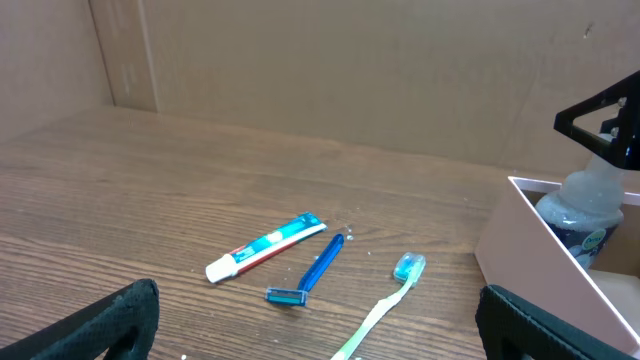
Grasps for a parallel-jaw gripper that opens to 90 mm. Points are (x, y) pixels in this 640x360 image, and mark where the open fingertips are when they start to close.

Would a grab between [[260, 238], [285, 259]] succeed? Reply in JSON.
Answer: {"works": true}

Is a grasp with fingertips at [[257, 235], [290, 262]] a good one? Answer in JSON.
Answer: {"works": true}

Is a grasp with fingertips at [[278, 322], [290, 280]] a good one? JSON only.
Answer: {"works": true}

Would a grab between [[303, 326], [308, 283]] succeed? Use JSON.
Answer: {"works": false, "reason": "blocked"}

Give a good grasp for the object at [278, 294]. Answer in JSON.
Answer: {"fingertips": [[281, 316], [290, 286]]}

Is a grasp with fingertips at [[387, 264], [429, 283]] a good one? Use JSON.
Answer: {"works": true}

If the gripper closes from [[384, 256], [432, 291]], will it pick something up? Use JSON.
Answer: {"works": true}

